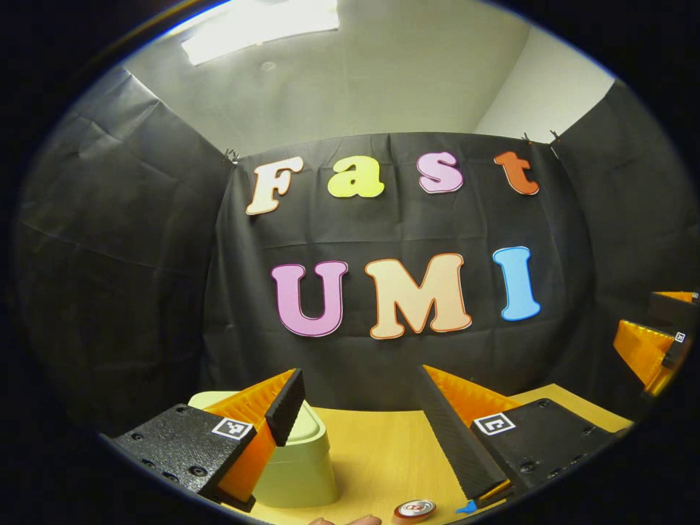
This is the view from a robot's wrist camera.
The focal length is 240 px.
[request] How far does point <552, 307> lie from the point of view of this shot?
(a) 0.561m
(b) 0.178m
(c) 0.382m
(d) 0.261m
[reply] a
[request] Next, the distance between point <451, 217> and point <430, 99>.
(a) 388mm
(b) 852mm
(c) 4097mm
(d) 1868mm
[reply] d
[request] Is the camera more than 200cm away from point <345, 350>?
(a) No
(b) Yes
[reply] a
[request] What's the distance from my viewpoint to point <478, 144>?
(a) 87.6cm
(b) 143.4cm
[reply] a
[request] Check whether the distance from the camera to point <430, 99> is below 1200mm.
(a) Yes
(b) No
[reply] b
